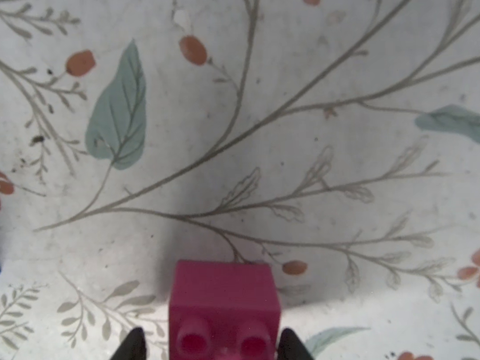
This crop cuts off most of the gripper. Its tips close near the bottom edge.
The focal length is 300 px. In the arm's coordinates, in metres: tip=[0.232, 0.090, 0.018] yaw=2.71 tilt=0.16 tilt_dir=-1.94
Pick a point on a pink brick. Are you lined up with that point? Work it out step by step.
Pink brick: at (224, 305)
Where the gripper would land: (217, 344)
Offset right in the picture ≈ 0.002 m
Offset up in the picture ≈ 0.020 m
Picture right, in the arm's axes = (cos(yaw), sin(yaw)) = (cos(2.71), sin(2.71)) = (-0.908, 0.418)
Picture up, in the arm's axes = (-sin(yaw), cos(yaw)) = (-0.418, -0.908)
Move = offset right × picture right + offset up × picture up = 0.002 × (-0.908, 0.418) + 0.020 × (-0.418, -0.908) = (-0.010, -0.017) m
Goal = tip + move = (0.232, 0.090) + (-0.010, -0.017) = (0.222, 0.073) m
Length of the move = √((-0.010)² + (-0.017)²) = 0.01972 m
Lined up (within 0.02 m)? 0.01972 < 0.02, so yes
